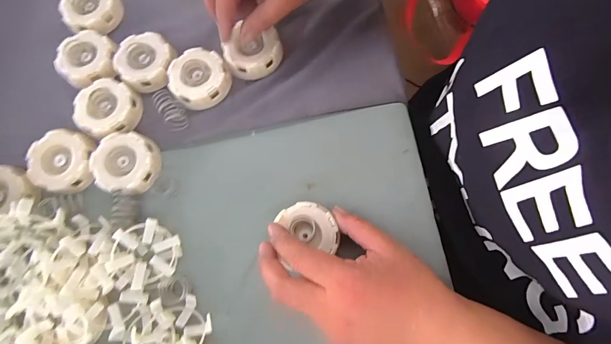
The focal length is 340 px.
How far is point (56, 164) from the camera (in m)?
0.330
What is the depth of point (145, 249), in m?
0.297
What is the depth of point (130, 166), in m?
0.327
